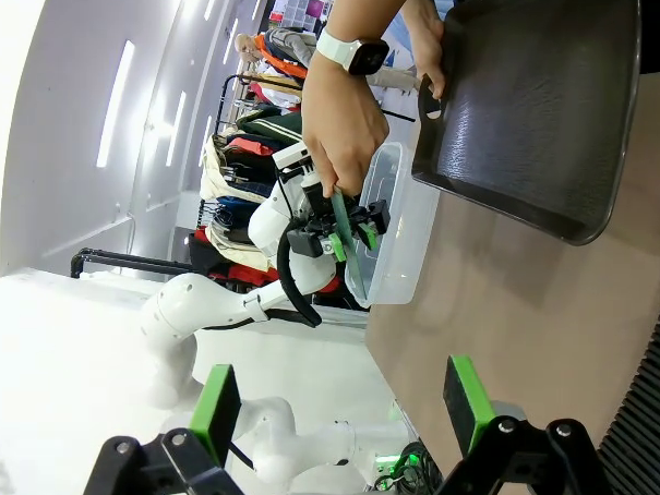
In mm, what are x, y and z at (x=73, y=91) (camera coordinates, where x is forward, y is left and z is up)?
(2091, 1717, 1058)

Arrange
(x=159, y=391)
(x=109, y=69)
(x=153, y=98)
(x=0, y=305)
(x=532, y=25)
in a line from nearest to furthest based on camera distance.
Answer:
(x=532, y=25) → (x=159, y=391) → (x=0, y=305) → (x=109, y=69) → (x=153, y=98)

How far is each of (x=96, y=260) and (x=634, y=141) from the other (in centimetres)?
243.4

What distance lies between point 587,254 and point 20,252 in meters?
2.58

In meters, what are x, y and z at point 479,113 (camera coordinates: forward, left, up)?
(0.458, -0.190, 0.172)

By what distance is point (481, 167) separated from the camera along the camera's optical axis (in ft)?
1.46

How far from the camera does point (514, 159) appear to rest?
38.5 cm

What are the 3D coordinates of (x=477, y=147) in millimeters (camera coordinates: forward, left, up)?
(461, -185, 126)

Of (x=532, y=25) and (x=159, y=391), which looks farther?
(x=159, y=391)

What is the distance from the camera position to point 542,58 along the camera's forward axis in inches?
13.27

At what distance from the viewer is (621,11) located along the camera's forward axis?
0.725 ft

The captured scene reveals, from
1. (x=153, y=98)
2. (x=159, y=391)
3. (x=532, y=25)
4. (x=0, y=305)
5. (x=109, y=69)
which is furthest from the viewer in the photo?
(x=153, y=98)

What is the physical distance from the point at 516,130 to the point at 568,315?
210mm

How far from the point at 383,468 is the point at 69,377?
6.120ft

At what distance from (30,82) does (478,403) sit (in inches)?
94.41

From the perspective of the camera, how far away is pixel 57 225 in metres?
2.30

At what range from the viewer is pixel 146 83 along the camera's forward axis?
3.49 m

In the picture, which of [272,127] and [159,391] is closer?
[159,391]

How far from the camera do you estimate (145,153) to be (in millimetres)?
4032

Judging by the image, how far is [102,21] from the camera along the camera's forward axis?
6.962 feet

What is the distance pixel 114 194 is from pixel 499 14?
12.331 ft

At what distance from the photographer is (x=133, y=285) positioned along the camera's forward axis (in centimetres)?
214.0
